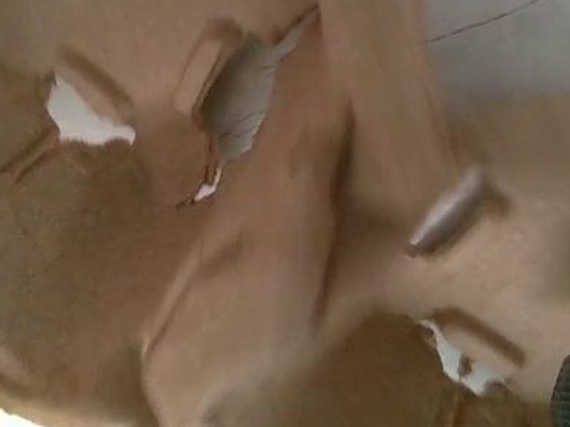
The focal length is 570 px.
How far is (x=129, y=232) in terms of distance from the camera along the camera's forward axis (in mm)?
108

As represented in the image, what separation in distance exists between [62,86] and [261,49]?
4.4 cm

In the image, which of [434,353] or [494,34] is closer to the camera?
[494,34]

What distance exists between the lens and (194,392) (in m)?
0.09

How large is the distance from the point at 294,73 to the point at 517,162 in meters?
0.04

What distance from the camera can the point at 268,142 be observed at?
0.10 metres

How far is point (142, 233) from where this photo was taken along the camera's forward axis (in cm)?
10.9

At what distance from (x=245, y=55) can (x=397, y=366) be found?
65 millimetres

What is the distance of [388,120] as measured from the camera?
0.09m

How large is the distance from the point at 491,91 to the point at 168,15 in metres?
0.06

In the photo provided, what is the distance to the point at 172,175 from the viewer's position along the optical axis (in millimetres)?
114

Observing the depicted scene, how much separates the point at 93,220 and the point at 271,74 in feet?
0.14

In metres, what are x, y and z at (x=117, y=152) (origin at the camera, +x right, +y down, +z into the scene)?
(-0.034, -0.013, 0.115)

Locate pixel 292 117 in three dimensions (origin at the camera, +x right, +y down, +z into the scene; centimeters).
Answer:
(0.1, -1.6, 9.4)

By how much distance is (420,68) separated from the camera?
9.1cm

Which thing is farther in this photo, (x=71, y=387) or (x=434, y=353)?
(x=434, y=353)

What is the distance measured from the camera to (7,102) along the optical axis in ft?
0.35

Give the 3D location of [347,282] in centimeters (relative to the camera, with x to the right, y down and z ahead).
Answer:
(1.1, 1.2, 10.2)

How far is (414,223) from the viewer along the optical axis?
10.3 centimetres

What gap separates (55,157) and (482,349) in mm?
93
